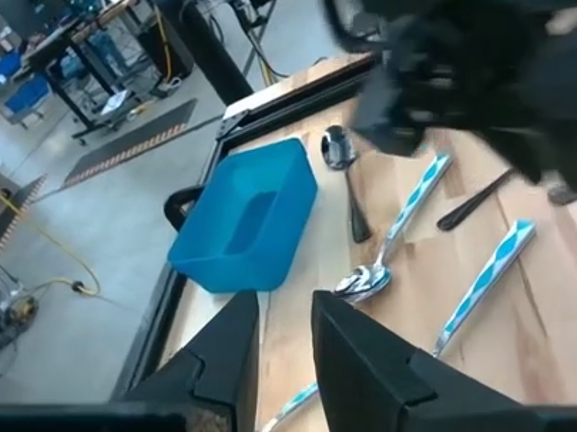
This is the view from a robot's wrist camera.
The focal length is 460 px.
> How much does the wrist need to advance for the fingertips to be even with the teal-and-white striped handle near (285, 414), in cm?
about 19.9 cm
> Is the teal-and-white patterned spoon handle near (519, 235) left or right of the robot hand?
right
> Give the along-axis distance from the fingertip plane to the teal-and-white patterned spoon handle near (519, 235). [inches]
about 9.5 in
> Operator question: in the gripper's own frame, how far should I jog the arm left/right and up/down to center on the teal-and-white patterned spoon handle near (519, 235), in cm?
right: 20.6 cm; down: 7.3 cm
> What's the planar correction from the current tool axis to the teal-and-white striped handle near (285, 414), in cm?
right: 2.3 cm; down: 21.0 cm
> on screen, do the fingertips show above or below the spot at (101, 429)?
above
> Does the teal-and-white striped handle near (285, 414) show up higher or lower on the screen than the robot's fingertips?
lower
